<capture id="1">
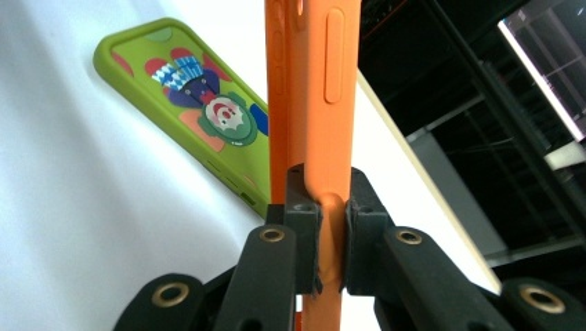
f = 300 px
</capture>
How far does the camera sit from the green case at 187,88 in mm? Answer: about 184 millimetres
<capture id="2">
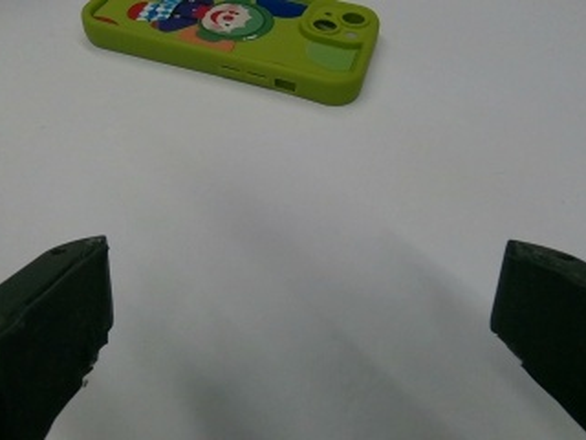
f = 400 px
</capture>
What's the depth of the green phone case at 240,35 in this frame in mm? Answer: about 203 millimetres
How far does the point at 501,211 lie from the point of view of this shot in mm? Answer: about 164 millimetres
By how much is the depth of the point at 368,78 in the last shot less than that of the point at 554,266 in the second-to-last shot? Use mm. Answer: 1236 millimetres
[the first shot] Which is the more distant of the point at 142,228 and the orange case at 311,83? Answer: the point at 142,228
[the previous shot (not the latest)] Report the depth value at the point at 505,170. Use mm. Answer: about 1441 millimetres
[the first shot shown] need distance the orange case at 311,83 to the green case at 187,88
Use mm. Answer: about 137 millimetres
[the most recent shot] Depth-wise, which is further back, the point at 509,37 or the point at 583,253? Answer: the point at 509,37
